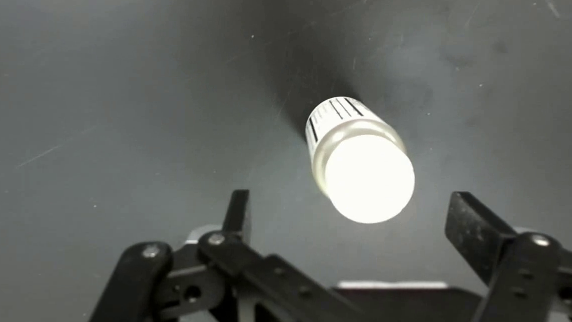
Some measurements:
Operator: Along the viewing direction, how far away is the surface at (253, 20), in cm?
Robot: 25
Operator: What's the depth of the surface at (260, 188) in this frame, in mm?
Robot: 288
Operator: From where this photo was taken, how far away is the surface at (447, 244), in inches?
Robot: 12
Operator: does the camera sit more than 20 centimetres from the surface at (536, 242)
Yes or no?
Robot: no
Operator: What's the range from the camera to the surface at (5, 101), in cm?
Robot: 27
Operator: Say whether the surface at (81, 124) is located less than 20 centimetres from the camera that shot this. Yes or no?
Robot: no
